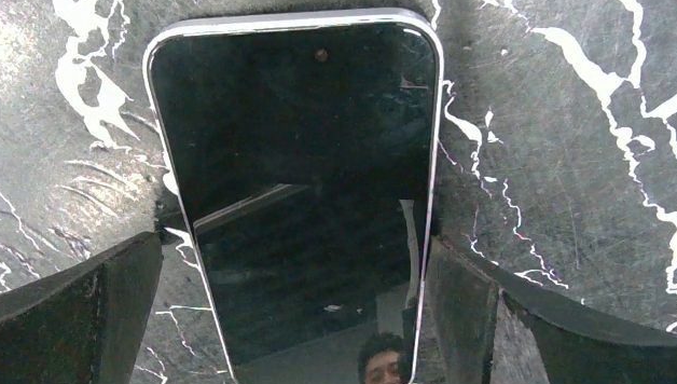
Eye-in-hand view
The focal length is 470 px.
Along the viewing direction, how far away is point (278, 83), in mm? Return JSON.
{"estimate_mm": 115}
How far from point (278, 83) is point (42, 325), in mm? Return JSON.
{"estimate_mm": 72}
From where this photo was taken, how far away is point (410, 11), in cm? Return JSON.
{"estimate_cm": 11.0}
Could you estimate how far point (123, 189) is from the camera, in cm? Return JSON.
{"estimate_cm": 13.9}
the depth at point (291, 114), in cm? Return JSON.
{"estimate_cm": 12.0}
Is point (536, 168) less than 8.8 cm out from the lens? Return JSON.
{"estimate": false}
